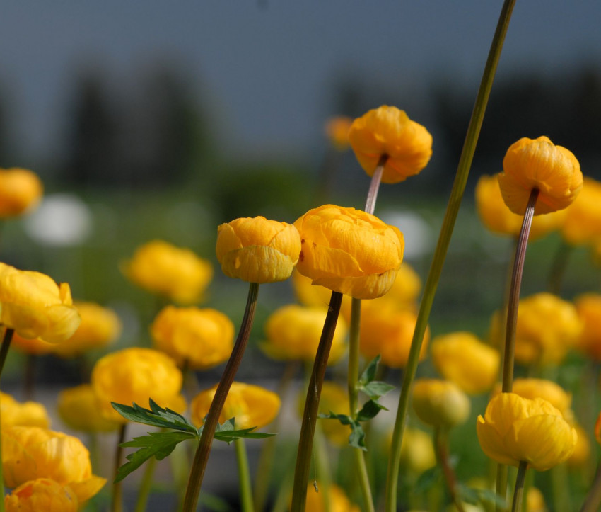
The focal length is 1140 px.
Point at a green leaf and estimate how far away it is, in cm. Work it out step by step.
Pixel: (150, 450)
Opposite edges: (117, 470), (187, 432)
Apparent span = sqrt((187 - 117)^2 + (470 - 432)^2) = 80 px
Physical span: about 3.4 cm
Distance from the camera = focal length * physical span / apparent span = 1140 * 3.4 / 80 = 48.5 cm
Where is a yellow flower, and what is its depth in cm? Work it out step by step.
Pixel: (349, 251)
Opposite edges: (294, 224), (396, 271)
Apparent span = sqrt((396 - 294)^2 + (271 - 224)^2) = 112 px
Physical span: about 4.6 cm
Distance from the camera = focal length * physical span / apparent span = 1140 * 4.6 / 112 = 46.8 cm
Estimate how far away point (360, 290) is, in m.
0.471
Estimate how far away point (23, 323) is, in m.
0.488
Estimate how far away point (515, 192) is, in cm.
52.6
